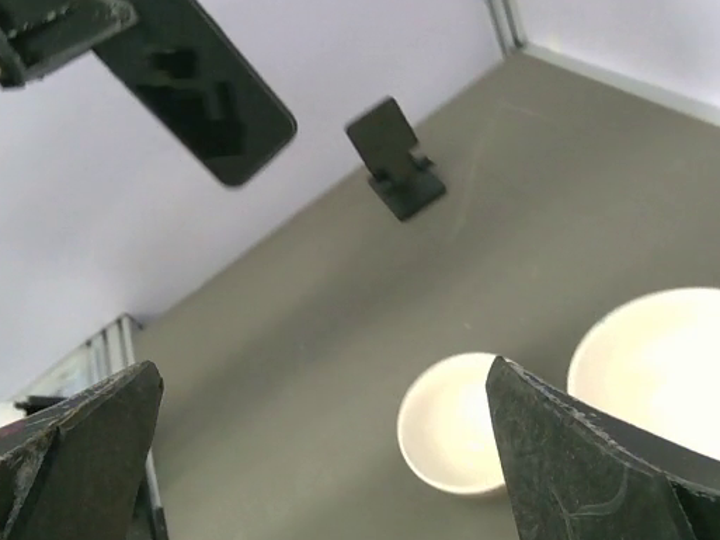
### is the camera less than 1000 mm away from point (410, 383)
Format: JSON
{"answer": true}

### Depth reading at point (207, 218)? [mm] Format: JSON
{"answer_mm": 820}

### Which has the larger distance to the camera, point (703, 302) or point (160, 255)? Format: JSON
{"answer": "point (160, 255)"}

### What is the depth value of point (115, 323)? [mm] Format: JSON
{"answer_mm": 840}

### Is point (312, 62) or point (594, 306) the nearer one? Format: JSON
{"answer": "point (594, 306)"}

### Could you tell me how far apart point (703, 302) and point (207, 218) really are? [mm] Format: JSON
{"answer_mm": 643}

